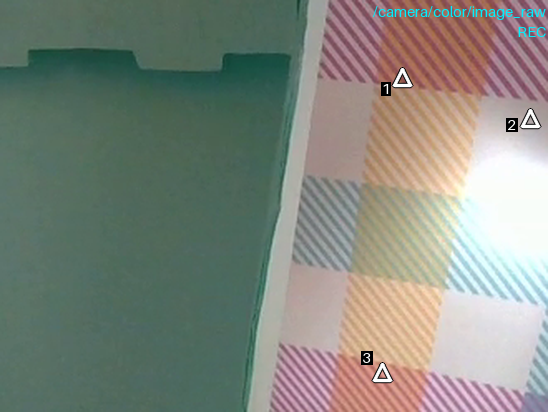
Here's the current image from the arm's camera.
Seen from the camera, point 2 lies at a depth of 551mm.
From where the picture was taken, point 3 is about 644mm away.
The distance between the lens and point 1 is 565mm.
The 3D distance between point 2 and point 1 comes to 108mm.
